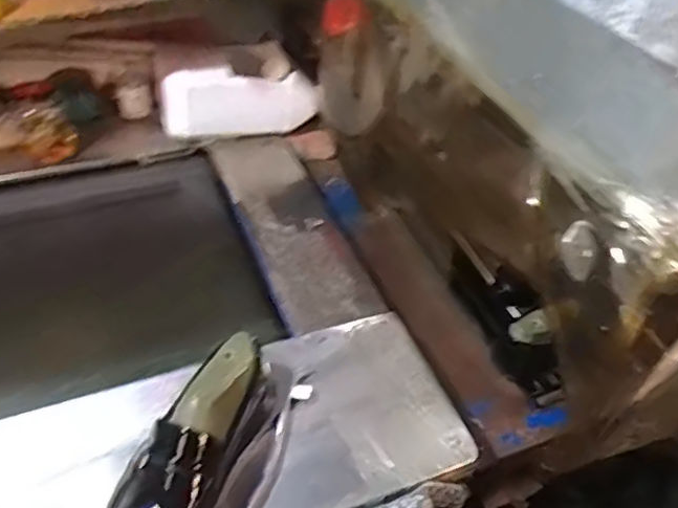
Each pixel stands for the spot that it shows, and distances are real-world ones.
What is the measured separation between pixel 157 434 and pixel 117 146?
62.9 cm

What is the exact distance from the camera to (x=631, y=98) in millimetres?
505

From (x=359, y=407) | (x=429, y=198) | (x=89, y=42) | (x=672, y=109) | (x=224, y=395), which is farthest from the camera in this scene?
(x=429, y=198)

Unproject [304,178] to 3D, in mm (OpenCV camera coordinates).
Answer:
(-66, -145, 1185)

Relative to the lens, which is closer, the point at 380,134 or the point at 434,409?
the point at 434,409

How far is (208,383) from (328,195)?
617 mm

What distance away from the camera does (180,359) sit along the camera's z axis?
2.444 ft

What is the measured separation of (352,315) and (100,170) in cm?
51.8

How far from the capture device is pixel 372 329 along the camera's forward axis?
2.577ft

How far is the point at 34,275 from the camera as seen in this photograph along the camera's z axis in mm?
948

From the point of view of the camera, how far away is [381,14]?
882 mm

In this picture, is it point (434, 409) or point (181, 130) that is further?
point (181, 130)

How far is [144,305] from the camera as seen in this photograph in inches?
39.01

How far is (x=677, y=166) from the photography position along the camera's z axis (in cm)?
48.4

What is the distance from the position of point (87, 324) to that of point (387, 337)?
496 mm

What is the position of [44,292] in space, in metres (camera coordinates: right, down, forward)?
(-0.451, 0.059, 0.962)

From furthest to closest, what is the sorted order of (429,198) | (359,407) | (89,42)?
(429,198)
(89,42)
(359,407)

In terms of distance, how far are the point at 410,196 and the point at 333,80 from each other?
0.810ft

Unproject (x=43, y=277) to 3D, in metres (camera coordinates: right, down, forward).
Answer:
(-0.447, 0.035, 0.950)

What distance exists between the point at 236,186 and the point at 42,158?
0.33 meters

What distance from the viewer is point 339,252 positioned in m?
0.90

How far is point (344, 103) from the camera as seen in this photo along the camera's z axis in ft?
3.62

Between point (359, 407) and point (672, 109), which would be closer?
point (672, 109)
